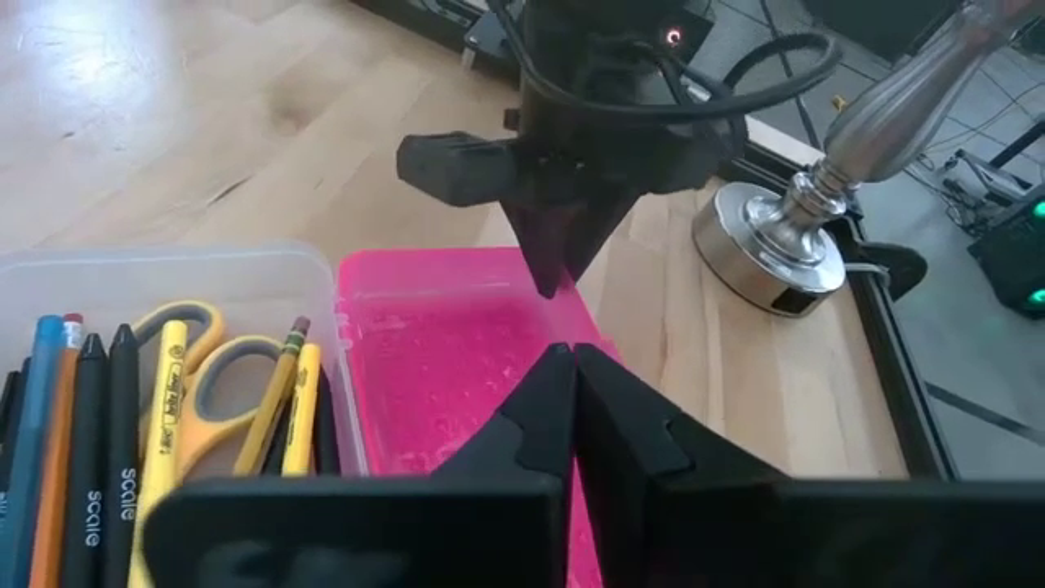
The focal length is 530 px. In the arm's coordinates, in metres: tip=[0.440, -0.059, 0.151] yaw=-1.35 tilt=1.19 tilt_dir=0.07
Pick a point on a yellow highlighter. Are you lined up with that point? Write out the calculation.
Yellow highlighter: at (160, 466)
Spot straight below the gripper: below the picture
Gap right in the picture ≈ -0.102 m
Gap up in the picture ≈ 0.029 m
Picture right, in the arm's axes = (cos(yaw), sin(yaw)) = (cos(-1.35), sin(-1.35)) = (0.219, -0.976)
Picture up, in the arm's axes = (-sin(yaw), cos(yaw)) = (0.976, 0.219)
Move = gap right × picture right + gap up × picture up = -0.102 × (0.219, -0.976) + 0.029 × (0.976, 0.219) = (0.006, 0.106) m
New position = tip + move = (0.440, -0.059) + (0.006, 0.106) = (0.446, 0.047) m
Distance to move = √(0.006² + 0.106²) = 0.106 m
Lined up (within 0.02 m)? 0.106 ≥ 0.02, so no
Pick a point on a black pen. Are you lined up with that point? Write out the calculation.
Black pen: at (82, 539)
Spot straight below the gripper: below the picture
Gap right in the picture ≈ -0.113 m
Gap up in the picture ≈ 0.002 m
Picture right, in the arm's axes = (cos(yaw), sin(yaw)) = (cos(-1.35), sin(-1.35)) = (0.219, -0.976)
Picture up, in the arm's axes = (-sin(yaw), cos(yaw)) = (0.976, 0.219)
Move = gap right × picture right + gap up × picture up = -0.113 × (0.219, -0.976) + 0.002 × (0.976, 0.219) = (-0.023, 0.111) m
New position = tip + move = (0.440, -0.059) + (-0.023, 0.111) = (0.417, 0.052) m
Distance to move = √((-0.023)² + 0.111²) = 0.113 m
Lined up (within 0.02 m)? 0.113 ≥ 0.02, so no
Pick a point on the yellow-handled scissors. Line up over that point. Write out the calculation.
Yellow-handled scissors: at (213, 353)
Spot straight below the gripper: below the picture
Gap right in the picture ≈ -0.105 m
Gap up in the picture ≈ 0.081 m
Picture right, in the arm's axes = (cos(yaw), sin(yaw)) = (cos(-1.35), sin(-1.35)) = (0.219, -0.976)
Picture up, in the arm's axes = (-sin(yaw), cos(yaw)) = (0.976, 0.219)
Move = gap right × picture right + gap up × picture up = -0.105 × (0.219, -0.976) + 0.081 × (0.976, 0.219) = (0.056, 0.120) m
New position = tip + move = (0.440, -0.059) + (0.056, 0.120) = (0.496, 0.061) m
Distance to move = √(0.056² + 0.120²) = 0.132 m
Lined up before the move (within 0.02 m)? 0.132 ≥ 0.02, so no
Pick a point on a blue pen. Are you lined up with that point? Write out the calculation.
Blue pen: at (30, 446)
Spot straight below the gripper: below the picture
Gap right in the picture ≈ -0.145 m
Gap up in the picture ≈ 0.029 m
Picture right, in the arm's axes = (cos(yaw), sin(yaw)) = (cos(-1.35), sin(-1.35)) = (0.219, -0.976)
Picture up, in the arm's axes = (-sin(yaw), cos(yaw)) = (0.976, 0.219)
Move = gap right × picture right + gap up × picture up = -0.145 × (0.219, -0.976) + 0.029 × (0.976, 0.219) = (-0.003, 0.148) m
New position = tip + move = (0.440, -0.059) + (-0.003, 0.148) = (0.437, 0.089) m
Distance to move = √((-0.003)² + 0.148²) = 0.148 m
Lined up (within 0.02 m)? 0.148 ≥ 0.02, so no
